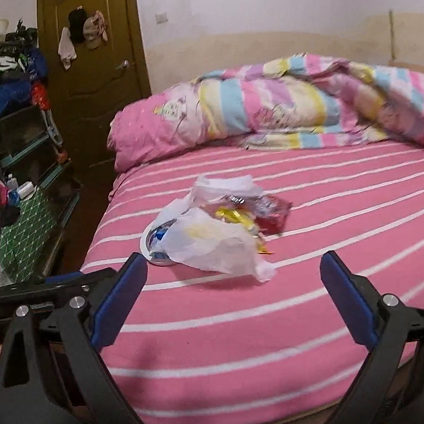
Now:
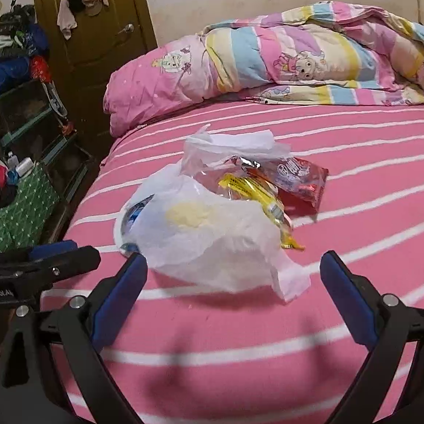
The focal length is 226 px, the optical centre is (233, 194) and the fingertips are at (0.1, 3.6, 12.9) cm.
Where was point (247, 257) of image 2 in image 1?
[239, 250]
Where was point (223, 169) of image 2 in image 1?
[218, 203]
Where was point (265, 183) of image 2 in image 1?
[247, 213]
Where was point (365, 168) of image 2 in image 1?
[321, 199]
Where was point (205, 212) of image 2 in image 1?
[210, 230]
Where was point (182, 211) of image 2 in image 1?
[196, 229]
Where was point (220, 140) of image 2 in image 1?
[216, 183]
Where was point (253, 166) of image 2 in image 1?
[238, 201]
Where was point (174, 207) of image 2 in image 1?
[190, 226]
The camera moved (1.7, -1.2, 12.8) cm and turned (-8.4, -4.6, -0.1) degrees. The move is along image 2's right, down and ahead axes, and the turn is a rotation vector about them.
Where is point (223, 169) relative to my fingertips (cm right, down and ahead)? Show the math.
Same point in image 1: (218, 203)
Lens distortion: small
Corrected for the turn = (218, 203) rotated by (8.4, 4.6, 0.1) degrees = (236, 170)
Shift in x = 236 − 223 = 13 px
Pixels from centre = 236 − 233 = 3 px
Depth = (focal length × move right − pixels from centre × move ahead) ÷ shift = (226 × 1.7 − 3 × 12.8) ÷ 13 = (384.2 − 38.4) ÷ 13 = 345.8 ÷ 13 = 26.6 cm
Right of the camera = (x − centre x) × depth ÷ focal length = (223 − 233) × 26.6 ÷ 226 = -1.2 cm
Down from the camera = (y − centre y) × depth ÷ focal length = (169 − 194) × 26.6 ÷ 226 = -2.9 cm
From the fingertips = (right, down, depth) − fingertips = (-1.2, -2.9, 26.6) − (0.1, 3.6, 12.9) = (-1.3, -6.5, 13.7) cm
If I closed now, would that point be between the fingertips? no
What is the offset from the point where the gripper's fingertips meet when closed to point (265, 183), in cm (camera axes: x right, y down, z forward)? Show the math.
Same point in image 1: (247, 213)
Lens distortion: small
Corrected for the turn = (247, 213) rotated by (8.4, 4.6, 0.1) degrees = (265, 180)
Shift in y = 180 − 183 = -3 px, too small to triangulate
Depth by eye ≈ 25.7 cm
Right of the camera = (x − centre x) × depth ÷ focal length = (265 − 233) × 25.7 ÷ 226 = 3.6 cm
Down from the camera = (y − centre y) × depth ÷ focal length = (183 − 194) × 25.7 ÷ 226 = -1.3 cm
From the fingertips = (right, down, depth) − fingertips = (3.6, -1.3, 25.7) − (0.1, 3.6, 12.9) = (3.5, -4.9, 12.8) cm
If I closed now, would that point be between the fingertips? no
